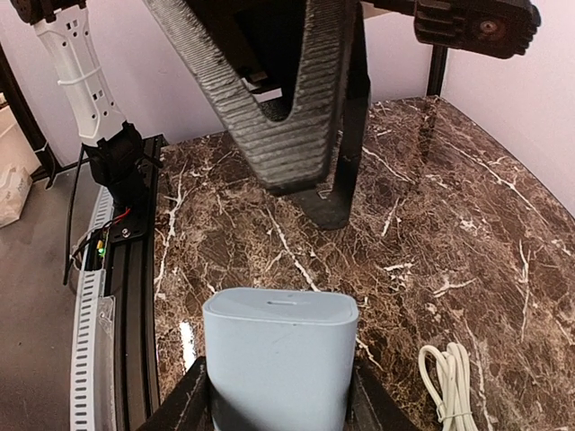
deeper object, the point at column 344, row 256 vs the point at column 145, row 123 ... point at column 145, row 123
the point at column 115, row 39 z distance from camera (meters) ... 0.48
the point at column 377, row 394 camera range (meters) ... 0.07
farther object (the point at column 184, row 118 | the point at column 456, row 154) ... point at column 184, row 118
the point at column 142, row 219 depth from viewpoint (meters) ... 0.46
straight-line distance the point at column 184, row 118 to the point at column 145, row 123 (meters) ... 0.09
the point at column 142, row 219 ↔ the point at column 377, row 394 distance (meters) ... 0.47
3D distance between the point at column 456, row 154 and the point at column 115, row 39 (meters) ... 0.71
